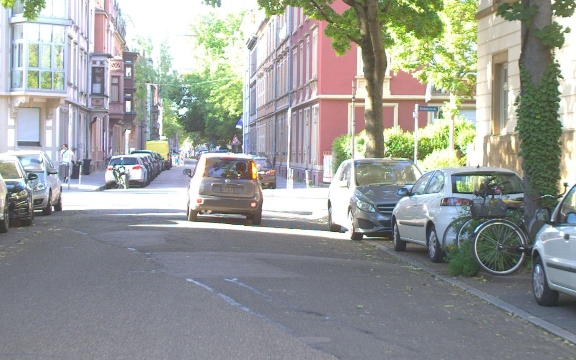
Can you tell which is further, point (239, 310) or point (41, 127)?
point (41, 127)

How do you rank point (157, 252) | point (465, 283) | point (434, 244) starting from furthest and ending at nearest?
point (434, 244)
point (157, 252)
point (465, 283)

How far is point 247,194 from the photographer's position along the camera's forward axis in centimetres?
2817

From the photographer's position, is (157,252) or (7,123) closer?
(157,252)

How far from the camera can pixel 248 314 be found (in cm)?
1231

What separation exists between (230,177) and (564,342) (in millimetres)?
16976

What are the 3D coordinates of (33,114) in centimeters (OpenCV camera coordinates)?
(-1177, -301, 6046)

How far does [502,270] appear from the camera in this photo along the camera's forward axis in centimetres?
1658

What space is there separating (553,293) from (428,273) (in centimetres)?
376

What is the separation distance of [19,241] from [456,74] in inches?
1149

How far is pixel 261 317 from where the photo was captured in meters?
12.0

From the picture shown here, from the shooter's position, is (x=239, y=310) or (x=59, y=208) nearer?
(x=239, y=310)

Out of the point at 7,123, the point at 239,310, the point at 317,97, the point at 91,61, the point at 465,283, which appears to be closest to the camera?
the point at 239,310

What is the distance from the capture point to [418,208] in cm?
2131

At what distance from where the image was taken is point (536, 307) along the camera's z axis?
14187mm

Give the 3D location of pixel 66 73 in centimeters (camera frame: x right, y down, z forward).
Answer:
(-1018, -487, 6027)

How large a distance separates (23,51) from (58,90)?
7.80 ft

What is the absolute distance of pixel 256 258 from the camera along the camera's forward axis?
18164 millimetres

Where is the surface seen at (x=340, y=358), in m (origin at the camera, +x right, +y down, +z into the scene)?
(0.40, 1.34, 9.96)

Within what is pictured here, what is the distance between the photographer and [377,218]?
82.0 feet

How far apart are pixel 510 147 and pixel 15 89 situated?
33444 mm

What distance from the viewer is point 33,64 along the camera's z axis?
59042 millimetres

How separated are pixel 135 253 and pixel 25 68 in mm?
42180
